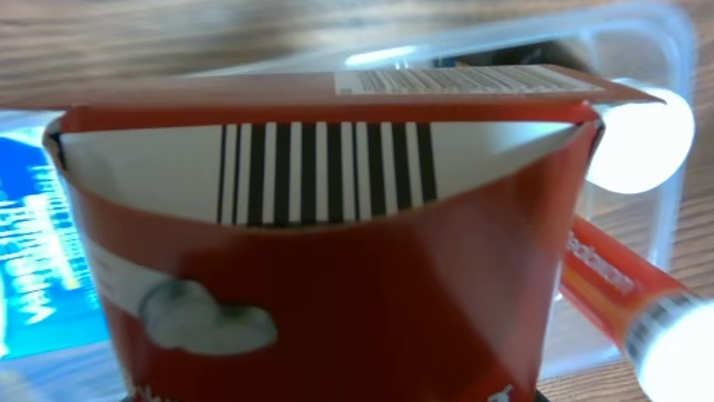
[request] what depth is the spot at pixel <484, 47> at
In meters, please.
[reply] 0.222 meters.
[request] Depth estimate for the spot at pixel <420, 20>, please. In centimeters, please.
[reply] 21.2 centimeters.
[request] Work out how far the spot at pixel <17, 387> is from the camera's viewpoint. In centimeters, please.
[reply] 25.8 centimeters.
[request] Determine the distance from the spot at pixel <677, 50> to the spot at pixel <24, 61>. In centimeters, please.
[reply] 32.3 centimeters.
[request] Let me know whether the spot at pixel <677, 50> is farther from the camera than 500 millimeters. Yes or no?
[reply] No.
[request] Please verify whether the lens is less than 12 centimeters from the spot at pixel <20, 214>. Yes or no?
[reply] No.
